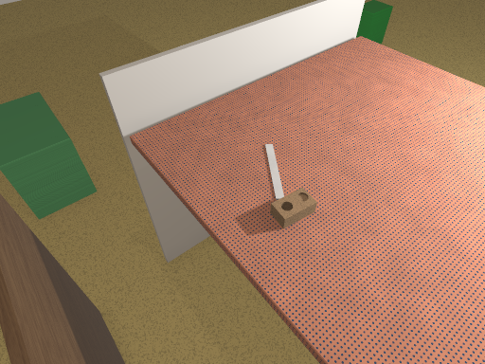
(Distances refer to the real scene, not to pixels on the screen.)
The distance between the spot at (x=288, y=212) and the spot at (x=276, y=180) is 128 millimeters.
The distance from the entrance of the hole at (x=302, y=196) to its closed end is 6 millimeters.
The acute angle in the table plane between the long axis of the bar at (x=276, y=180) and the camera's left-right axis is 85°.
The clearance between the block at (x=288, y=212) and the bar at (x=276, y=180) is 15 millimeters.
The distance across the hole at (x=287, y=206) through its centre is 26 millimeters.
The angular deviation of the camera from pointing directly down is 43°.
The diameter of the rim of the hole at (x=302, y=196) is 26 millimeters.
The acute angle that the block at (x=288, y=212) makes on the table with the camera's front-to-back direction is 59°.
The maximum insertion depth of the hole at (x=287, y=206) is 28 millimeters.
